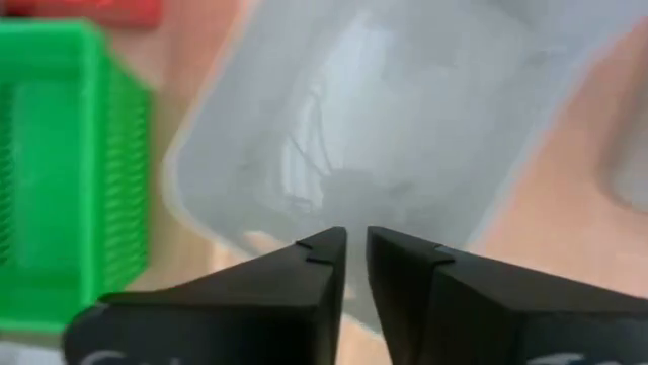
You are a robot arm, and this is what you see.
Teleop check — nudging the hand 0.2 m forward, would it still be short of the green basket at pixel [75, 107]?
no
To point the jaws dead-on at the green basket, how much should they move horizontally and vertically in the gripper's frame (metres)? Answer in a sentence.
In the wrist camera view, aligning the jaws with the green basket takes a move of 0.181 m left and 0.030 m up.
